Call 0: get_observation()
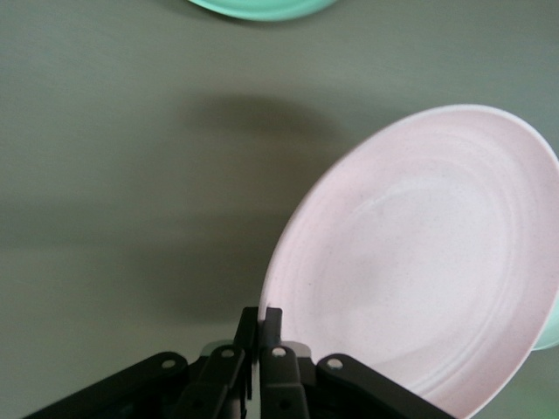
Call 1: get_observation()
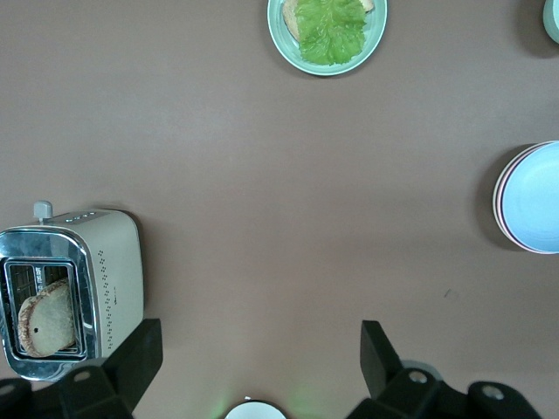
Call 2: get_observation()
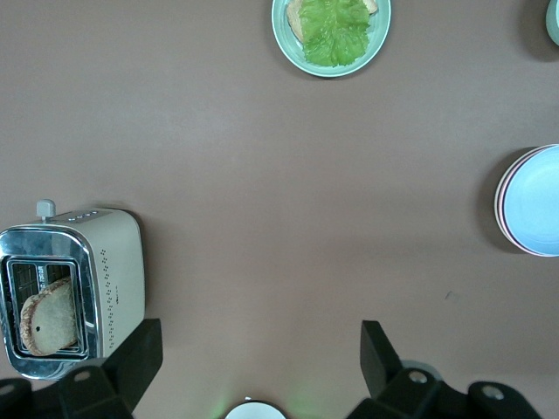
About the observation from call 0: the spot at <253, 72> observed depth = 244 millimeters
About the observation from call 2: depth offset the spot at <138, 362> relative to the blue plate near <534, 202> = -478 millimeters
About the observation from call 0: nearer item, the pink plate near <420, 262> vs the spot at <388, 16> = the pink plate near <420, 262>
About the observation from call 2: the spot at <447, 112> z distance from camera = 605 millimeters
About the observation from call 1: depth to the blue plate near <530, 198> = 605 millimeters
